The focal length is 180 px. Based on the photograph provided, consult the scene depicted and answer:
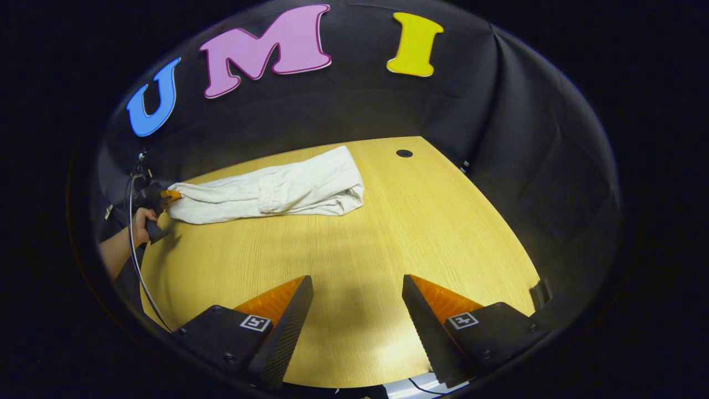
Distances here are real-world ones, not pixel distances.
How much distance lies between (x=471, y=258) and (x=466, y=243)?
39mm

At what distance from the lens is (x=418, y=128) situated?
23.78 inches

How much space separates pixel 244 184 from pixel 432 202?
20.27 inches

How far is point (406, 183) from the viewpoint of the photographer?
44.8cm

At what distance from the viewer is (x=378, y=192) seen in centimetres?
42.9

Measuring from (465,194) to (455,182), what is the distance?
59 mm

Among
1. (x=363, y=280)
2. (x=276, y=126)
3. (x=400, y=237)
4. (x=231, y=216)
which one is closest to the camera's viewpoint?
(x=363, y=280)

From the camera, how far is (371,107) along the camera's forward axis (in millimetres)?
491

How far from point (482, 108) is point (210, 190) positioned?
1.033m

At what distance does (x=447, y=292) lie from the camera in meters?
0.102

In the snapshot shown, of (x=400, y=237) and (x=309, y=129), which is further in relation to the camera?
(x=309, y=129)

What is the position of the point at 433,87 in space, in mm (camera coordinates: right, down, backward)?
(261, -444, -429)

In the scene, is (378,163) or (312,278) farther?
(378,163)

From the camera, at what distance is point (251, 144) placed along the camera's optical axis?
0.509 metres

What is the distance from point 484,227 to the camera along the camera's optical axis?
1.067 ft

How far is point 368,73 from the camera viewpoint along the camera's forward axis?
1.220 ft

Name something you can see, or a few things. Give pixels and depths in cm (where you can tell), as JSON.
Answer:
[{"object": "cable", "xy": [136, 250]}, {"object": "wooden table", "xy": [360, 260], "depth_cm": 30.3}]

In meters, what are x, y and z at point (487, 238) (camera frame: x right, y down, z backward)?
(0.289, 0.086, -0.304)
